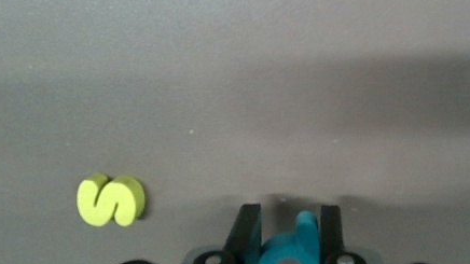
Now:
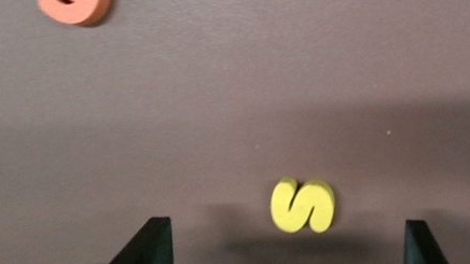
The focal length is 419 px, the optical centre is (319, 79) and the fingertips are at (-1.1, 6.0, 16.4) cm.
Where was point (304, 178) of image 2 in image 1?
[114, 174]
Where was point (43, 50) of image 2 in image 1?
out of view
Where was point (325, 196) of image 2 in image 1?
[128, 193]
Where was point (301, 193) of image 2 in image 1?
[105, 190]
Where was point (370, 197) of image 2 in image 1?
[177, 191]
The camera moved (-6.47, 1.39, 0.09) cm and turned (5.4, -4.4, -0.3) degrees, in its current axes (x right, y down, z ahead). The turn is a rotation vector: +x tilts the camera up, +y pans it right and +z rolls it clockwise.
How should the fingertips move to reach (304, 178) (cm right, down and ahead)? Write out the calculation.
In image 1: (114, 174)
Lens distortion: small
Corrected for the turn = (114, 174) rotated by (-5.4, 4.4, 0.3) degrees = (147, 212)
Disparity in x = 147 - 304 = -157 px
Pixels from centre = 147 - 319 = -172 px
Depth = (focal length * move right - pixels from centre * move ahead) / disparity = (419 * (-6.47) - (-172) * 0.09) / (-157) = (-2710.93 - (-15.48)) / (-157) = -2695.45 / (-157) = 17.2 cm
Right of the camera = (x - centre x) * depth / focal length = (304 - 319) * 17.2 / 419 = -0.6 cm
Down from the camera = (y - centre y) * depth / focal length = (178 - 79) * 17.2 / 419 = 4.1 cm
Offset = (right, down, depth) - fingertips = (-0.6, 4.1, 17.2) - (-1.1, 6.0, 16.4) = (0.5, -1.9, 0.8) cm
Between the fingers? maybe
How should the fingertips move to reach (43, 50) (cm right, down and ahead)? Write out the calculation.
In image 1: out of view, so can't triangulate
Estimated depth ~ 17.8 cm
Right of the camera ~ -11.9 cm
Down from the camera ~ -1.3 cm
Offset = (right, down, depth) - fingertips = (-11.9, -1.3, 17.8) - (-1.1, 6.0, 16.4) = (-10.8, -7.3, 1.4) cm
Between the fingers? no
